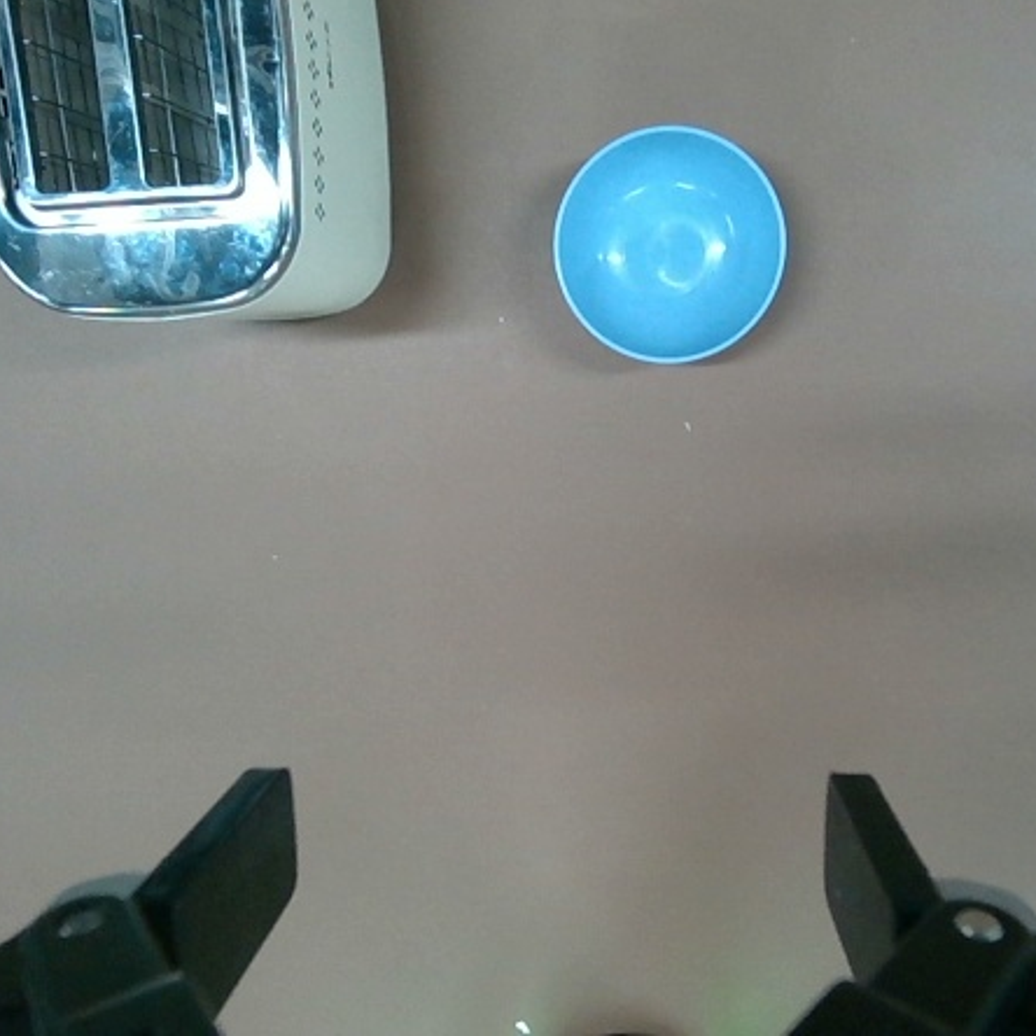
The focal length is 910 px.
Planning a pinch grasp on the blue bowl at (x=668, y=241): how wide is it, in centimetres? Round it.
14
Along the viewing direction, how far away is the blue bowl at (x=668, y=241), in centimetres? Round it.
56
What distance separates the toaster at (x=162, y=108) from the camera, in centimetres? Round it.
43
